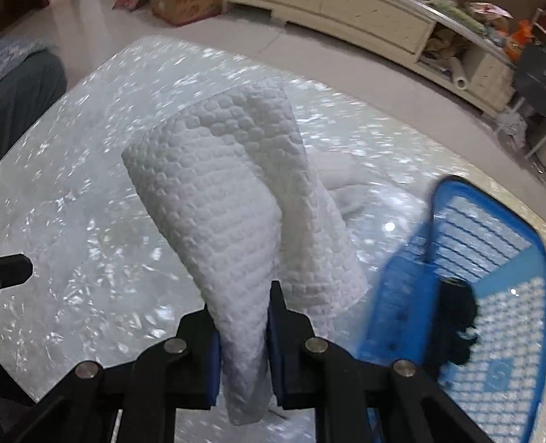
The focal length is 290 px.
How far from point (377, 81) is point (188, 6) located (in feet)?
3.327

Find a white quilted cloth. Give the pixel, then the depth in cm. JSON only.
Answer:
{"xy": [232, 205], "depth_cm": 9.7}

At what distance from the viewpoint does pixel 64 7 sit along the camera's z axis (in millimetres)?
1422

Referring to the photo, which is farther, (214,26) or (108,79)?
(214,26)

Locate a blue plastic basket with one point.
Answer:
(494,272)

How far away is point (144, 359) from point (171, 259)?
0.195 m

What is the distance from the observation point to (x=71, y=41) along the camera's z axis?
3.735 ft

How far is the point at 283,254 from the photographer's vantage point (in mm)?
115

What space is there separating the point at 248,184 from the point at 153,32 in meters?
1.562

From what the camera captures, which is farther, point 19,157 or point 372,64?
point 372,64

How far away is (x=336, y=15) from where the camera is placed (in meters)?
1.152

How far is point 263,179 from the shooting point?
0.106 metres

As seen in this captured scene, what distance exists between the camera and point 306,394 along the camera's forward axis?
0.066 meters

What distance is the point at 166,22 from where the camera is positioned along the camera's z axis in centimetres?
123.0

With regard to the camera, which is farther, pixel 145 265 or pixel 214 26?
pixel 214 26

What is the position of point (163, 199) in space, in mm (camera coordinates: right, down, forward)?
(-36, -7, 91)

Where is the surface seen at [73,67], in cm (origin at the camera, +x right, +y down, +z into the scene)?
(-95.5, -76.1, 102.0)

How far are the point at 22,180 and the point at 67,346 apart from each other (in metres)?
0.219

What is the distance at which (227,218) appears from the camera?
96 millimetres
